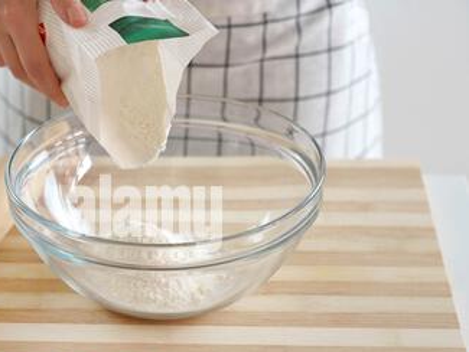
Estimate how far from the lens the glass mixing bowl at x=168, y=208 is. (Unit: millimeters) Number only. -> 1219
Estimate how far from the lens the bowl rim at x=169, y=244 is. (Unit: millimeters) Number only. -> 1036
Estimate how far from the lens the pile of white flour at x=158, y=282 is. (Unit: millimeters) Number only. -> 1073
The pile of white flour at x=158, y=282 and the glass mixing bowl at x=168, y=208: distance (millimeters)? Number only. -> 156
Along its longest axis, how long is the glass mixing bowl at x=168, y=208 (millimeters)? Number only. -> 233
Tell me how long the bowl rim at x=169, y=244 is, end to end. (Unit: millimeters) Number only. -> 222
